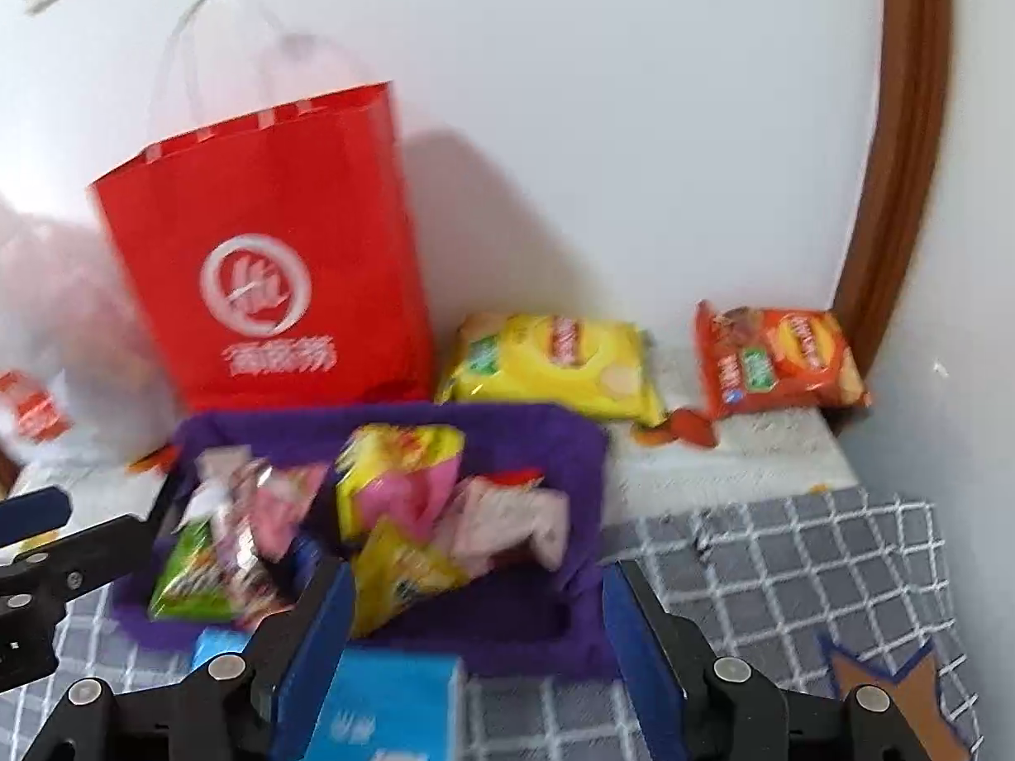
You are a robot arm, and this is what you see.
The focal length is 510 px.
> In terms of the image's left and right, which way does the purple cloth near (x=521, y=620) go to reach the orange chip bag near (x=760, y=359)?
right
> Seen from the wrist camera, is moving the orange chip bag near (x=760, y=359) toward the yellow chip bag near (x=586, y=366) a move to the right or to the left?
left
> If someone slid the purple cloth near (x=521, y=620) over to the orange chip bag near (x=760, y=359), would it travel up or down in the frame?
up
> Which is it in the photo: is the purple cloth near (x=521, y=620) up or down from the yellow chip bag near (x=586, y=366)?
down
